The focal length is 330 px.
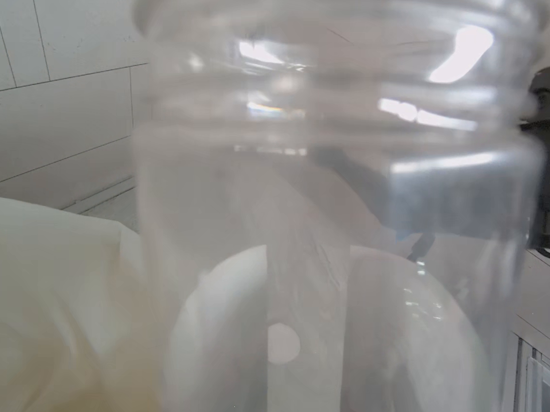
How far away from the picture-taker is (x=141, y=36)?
0.512m

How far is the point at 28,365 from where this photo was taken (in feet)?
0.865

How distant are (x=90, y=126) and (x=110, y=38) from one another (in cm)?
13.4

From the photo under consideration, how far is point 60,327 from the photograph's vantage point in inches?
9.09

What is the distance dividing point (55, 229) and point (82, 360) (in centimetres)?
8.9

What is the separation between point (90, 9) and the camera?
1.453 feet

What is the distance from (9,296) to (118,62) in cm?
38.8

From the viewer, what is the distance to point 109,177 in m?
0.642

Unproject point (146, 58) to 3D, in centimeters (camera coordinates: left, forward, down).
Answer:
(19.9, 54.4, -22.0)

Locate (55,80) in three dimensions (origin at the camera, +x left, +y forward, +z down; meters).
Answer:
(0.282, 0.468, -0.156)

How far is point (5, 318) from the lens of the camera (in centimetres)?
23.9

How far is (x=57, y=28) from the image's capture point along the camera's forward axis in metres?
0.431

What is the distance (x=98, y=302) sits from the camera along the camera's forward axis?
220mm

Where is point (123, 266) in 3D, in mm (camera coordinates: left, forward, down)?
(88, 211, 33)

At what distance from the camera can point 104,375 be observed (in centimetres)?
24.7
